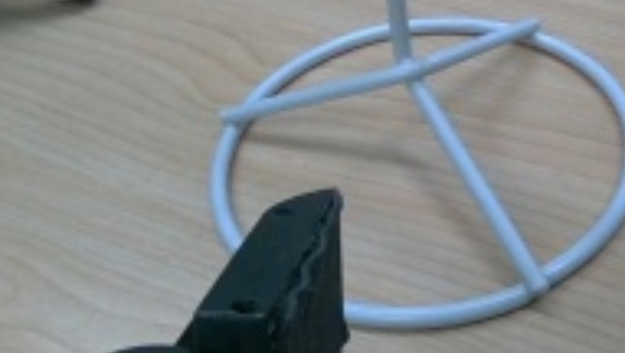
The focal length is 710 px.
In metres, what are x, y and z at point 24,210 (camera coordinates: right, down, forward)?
(-0.089, 0.011, 0.247)

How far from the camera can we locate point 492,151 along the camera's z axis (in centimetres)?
22.0

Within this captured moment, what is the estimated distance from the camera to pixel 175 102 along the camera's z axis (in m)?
0.273

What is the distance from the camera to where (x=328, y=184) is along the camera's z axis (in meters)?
0.226

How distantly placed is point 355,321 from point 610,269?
70mm

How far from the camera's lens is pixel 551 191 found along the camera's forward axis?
20.3 cm

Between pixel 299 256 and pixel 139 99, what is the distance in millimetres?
208

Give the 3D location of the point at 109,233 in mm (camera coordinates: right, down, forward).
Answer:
(-60, 18, 232)

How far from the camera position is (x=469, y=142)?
226 mm

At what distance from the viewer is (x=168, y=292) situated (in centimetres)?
20.9

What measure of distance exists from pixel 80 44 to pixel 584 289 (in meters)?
0.230

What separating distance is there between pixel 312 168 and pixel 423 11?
92 millimetres

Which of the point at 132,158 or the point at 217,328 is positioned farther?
the point at 132,158

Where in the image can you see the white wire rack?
[466,165]

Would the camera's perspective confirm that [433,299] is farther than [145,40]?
No

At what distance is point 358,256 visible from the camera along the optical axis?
7.99 inches

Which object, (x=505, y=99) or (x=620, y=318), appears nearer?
(x=620, y=318)

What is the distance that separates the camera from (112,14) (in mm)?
327
